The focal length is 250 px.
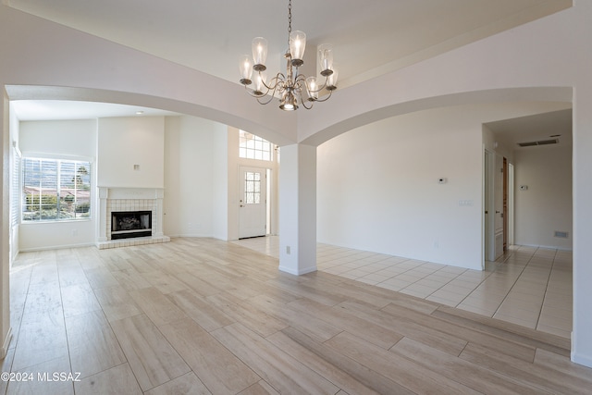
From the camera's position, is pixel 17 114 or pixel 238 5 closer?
pixel 238 5

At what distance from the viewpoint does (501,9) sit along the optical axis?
3637 mm

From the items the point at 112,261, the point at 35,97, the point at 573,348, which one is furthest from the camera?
the point at 112,261

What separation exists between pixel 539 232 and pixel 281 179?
22.2 ft

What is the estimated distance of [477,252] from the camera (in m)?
4.28

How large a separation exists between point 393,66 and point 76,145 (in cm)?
747

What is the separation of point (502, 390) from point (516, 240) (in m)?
6.77

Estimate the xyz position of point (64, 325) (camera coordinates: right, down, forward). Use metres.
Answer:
(-2.28, 1.26, 2.48)

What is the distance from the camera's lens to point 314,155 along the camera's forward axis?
170 inches

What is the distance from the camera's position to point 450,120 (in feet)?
15.1

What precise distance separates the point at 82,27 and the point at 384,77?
4.32 metres

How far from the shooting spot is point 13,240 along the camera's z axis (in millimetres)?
4730

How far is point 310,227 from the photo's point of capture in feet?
14.1

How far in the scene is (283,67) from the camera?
437cm

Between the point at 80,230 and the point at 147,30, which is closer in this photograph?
the point at 147,30

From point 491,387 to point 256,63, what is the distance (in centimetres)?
304

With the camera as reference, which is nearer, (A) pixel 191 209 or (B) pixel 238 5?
(B) pixel 238 5

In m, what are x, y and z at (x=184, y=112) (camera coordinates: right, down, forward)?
(-1.42, -1.08, 3.19)

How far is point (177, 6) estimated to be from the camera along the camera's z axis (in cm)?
325

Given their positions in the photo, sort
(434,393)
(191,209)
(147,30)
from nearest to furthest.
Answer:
(434,393) < (147,30) < (191,209)

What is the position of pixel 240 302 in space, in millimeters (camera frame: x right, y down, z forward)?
(-670, 1252, 3012)

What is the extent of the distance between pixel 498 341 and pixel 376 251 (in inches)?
133

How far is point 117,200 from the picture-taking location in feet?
21.3
